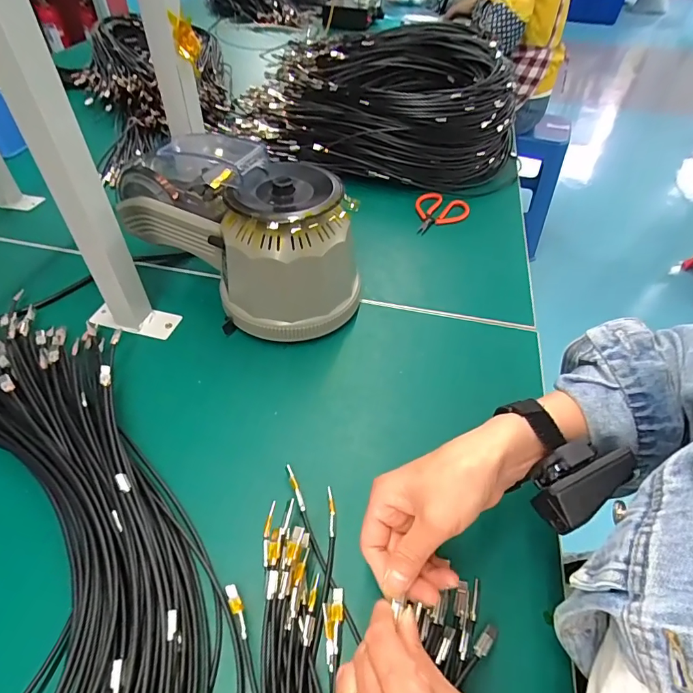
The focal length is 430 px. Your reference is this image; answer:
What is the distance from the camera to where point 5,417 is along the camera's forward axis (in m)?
0.378

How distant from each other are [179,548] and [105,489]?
2.96 inches

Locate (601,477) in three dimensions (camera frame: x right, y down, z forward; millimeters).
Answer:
(164, 84, 277)

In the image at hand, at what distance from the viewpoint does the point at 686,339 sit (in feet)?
1.087

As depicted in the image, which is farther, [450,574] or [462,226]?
[462,226]

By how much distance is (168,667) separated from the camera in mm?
268

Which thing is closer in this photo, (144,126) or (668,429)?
(668,429)

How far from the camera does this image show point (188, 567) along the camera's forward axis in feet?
1.039

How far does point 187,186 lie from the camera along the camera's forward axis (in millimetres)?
506

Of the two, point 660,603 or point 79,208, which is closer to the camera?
point 660,603

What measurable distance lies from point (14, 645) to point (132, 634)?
12.0 centimetres

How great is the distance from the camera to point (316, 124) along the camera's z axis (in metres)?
0.723

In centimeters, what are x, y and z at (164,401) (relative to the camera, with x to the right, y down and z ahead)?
(-18.0, 5.5, 42.7)

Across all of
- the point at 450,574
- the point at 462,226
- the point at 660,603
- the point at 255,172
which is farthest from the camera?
the point at 462,226

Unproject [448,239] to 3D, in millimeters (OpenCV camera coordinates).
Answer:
(154, -161, 653)

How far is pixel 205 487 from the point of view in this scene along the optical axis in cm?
37.1

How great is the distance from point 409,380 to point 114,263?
1.056 ft

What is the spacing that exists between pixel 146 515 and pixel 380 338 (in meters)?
0.285

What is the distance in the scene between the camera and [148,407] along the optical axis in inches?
16.46

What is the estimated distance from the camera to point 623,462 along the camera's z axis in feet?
0.931

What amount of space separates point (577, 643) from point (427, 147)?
0.663m

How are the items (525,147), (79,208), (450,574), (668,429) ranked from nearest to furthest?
(450,574) → (668,429) → (79,208) → (525,147)

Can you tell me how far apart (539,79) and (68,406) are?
1.684 metres
